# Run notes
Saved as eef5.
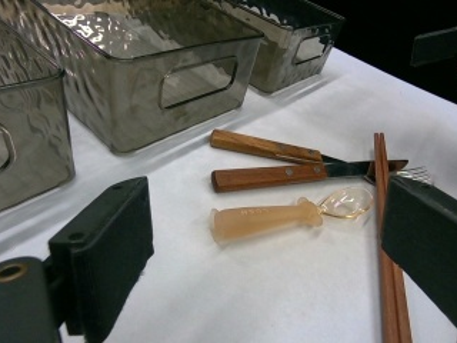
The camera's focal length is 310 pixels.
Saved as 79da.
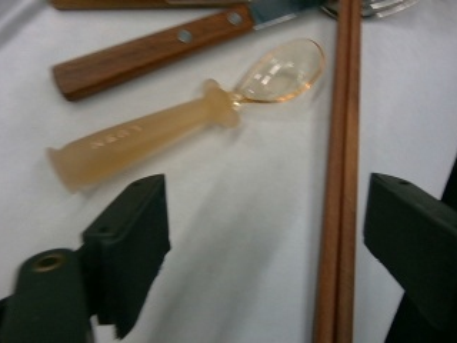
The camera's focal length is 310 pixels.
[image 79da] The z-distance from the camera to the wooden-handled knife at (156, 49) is 14.8 centimeters.
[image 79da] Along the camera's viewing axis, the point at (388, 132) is 15.9 centimeters out.
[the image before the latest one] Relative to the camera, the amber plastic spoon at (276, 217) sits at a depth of 20.9 centimeters.
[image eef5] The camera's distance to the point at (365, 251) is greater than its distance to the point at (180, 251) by 3.0 centimeters.
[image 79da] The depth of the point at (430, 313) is 7.1 centimeters.
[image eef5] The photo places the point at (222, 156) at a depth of 26.2 centimeters.
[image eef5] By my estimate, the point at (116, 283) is 7.5 centimeters from the camera.
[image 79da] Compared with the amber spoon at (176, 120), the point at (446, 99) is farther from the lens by 3.1 centimeters.
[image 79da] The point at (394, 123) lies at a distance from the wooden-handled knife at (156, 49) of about 12.8 centimeters.
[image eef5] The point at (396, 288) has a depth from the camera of 19.1 centimeters.
